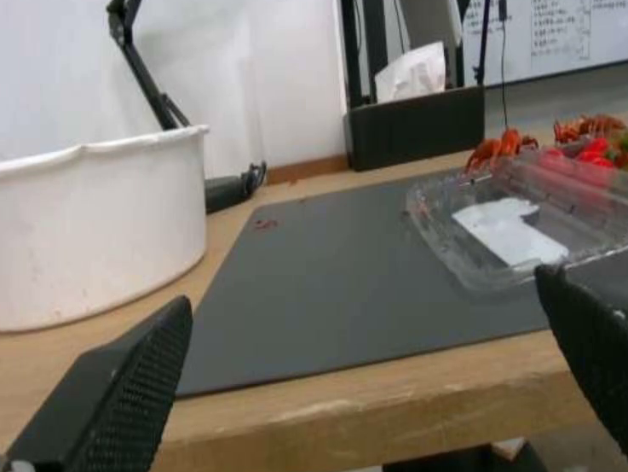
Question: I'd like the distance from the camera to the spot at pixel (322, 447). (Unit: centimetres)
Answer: about 16.6 cm

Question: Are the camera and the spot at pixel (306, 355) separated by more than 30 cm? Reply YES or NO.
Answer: NO

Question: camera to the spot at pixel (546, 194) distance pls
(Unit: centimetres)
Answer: about 31.1 cm

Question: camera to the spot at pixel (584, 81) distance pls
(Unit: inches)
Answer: about 104.2 in

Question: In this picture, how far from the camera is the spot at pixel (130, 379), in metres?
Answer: about 0.089 m

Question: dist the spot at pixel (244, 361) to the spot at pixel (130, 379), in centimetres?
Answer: about 12.1 cm

